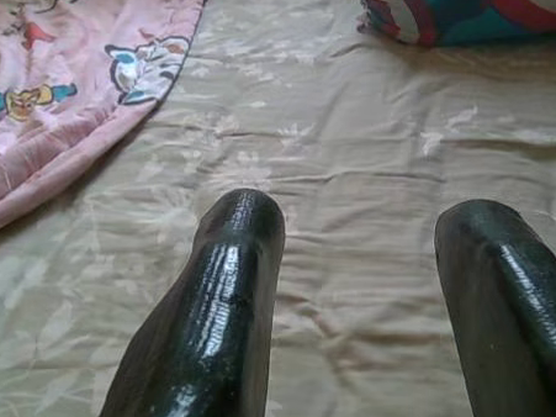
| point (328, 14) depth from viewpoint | 969 mm |
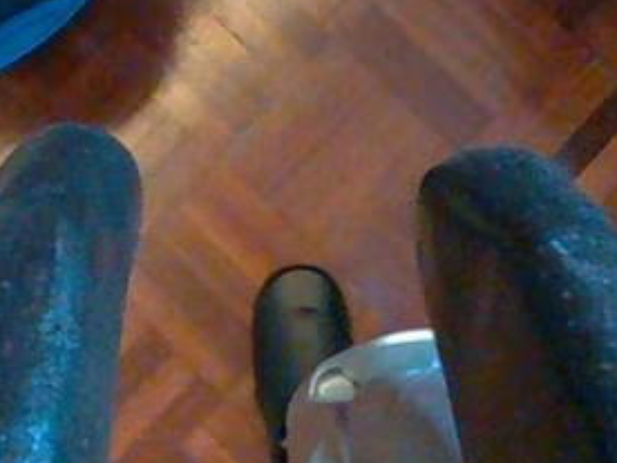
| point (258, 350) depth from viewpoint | 641 mm |
